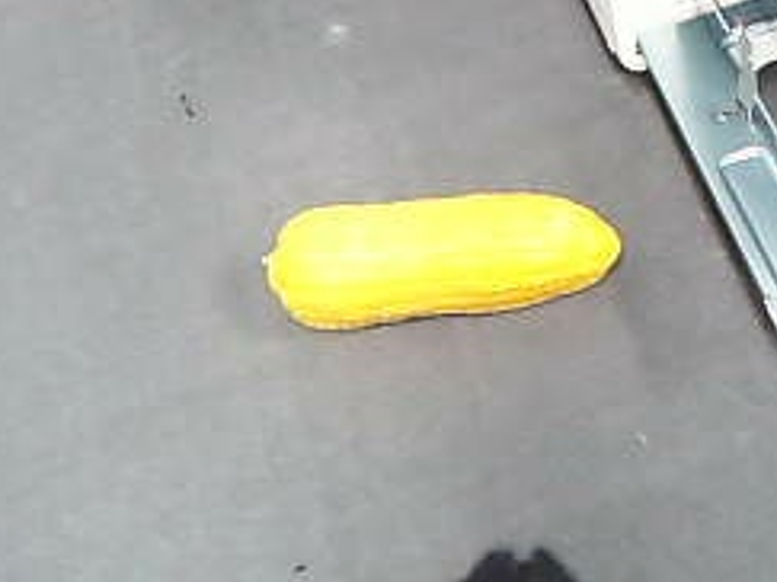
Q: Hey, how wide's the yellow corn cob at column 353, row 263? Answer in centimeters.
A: That'd be about 4.3 centimeters.
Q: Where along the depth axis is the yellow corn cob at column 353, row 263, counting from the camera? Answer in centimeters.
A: Roughly 55.0 centimeters from the viewpoint.
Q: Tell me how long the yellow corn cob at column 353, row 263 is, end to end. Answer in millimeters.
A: Estimated 136 millimeters.
